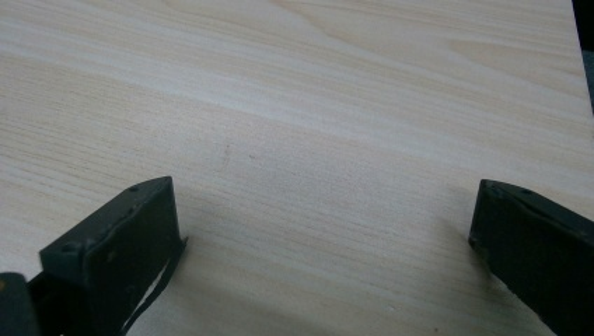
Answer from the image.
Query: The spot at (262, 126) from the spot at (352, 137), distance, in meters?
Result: 0.042m.
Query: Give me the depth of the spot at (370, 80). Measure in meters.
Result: 0.156m.
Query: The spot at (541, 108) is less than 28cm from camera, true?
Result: Yes.
